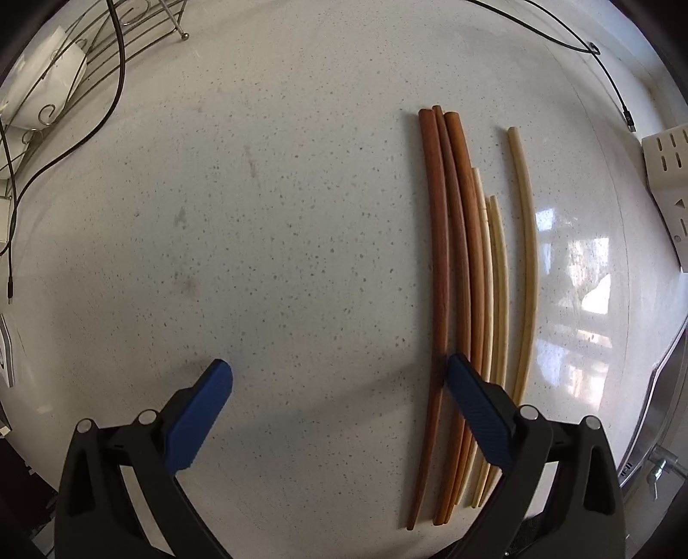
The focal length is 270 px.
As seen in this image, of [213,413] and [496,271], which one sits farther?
[496,271]

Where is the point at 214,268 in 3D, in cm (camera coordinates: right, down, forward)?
(-5.6, -0.9, 10.8)

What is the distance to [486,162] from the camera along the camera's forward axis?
4.17 inches

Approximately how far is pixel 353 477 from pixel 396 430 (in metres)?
0.039

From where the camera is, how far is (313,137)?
10.4 cm

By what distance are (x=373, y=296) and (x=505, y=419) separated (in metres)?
0.070

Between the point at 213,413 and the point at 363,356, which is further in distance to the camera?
the point at 363,356

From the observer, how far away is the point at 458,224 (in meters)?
0.104

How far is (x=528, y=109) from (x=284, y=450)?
0.242 metres

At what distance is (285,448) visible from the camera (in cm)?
11.5

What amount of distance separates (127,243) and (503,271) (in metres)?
0.191

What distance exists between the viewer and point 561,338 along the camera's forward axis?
113mm

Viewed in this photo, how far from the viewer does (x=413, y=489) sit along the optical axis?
0.118m

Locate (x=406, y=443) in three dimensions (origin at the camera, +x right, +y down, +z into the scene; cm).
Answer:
(3.3, 7.9, 11.5)

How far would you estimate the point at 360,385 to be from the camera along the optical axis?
0.112 metres

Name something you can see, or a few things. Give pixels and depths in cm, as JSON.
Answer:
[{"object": "speckled worktop", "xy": [267, 241], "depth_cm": 10.7}]

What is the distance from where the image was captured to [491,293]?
0.106 meters
